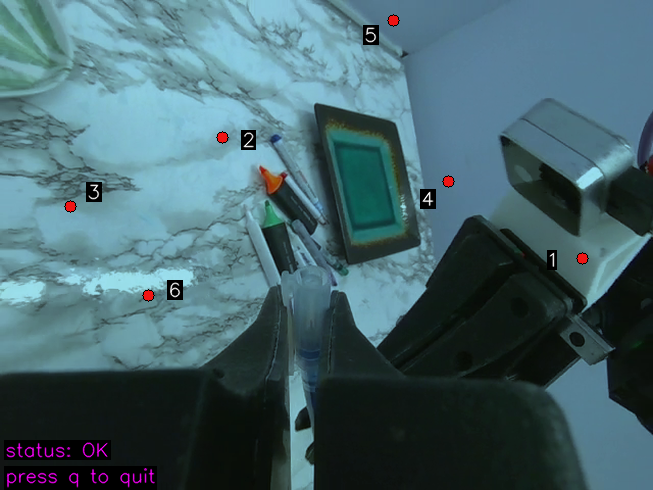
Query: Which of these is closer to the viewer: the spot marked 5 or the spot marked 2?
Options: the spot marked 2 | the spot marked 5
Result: the spot marked 2
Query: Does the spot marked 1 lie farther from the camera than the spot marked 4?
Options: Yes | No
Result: No
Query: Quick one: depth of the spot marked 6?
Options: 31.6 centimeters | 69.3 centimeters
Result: 31.6 centimeters
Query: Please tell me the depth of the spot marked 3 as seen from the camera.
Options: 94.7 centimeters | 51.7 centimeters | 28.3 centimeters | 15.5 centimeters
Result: 28.3 centimeters
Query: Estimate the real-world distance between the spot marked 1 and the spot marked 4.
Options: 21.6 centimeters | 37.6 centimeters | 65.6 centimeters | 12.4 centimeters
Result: 65.6 centimeters
